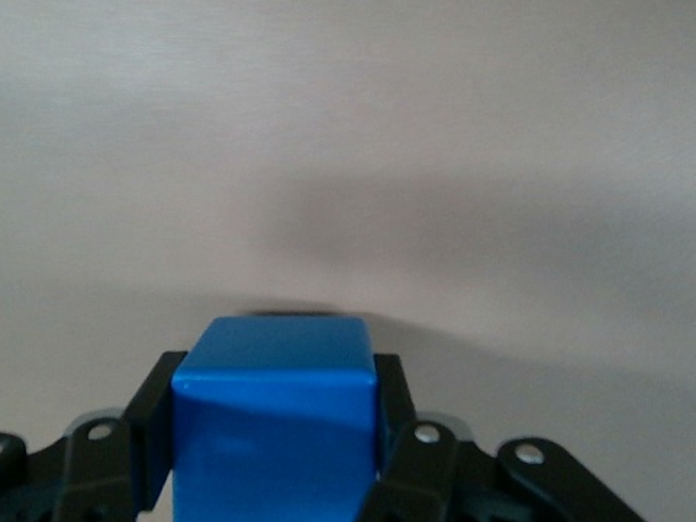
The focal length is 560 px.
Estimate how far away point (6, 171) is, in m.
0.19
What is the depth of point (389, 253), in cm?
18.3
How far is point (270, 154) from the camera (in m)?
0.18
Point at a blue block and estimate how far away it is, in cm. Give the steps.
Position in the image: (274, 392)
Opposite edges: (174, 421), (374, 421)
Size in the image = 374 - 174 = 200 px
Physical size ≈ 4.6 cm
Distance from the camera = focal length × physical size / size in the image = 560 × 4.6 / 200 = 12.9 cm
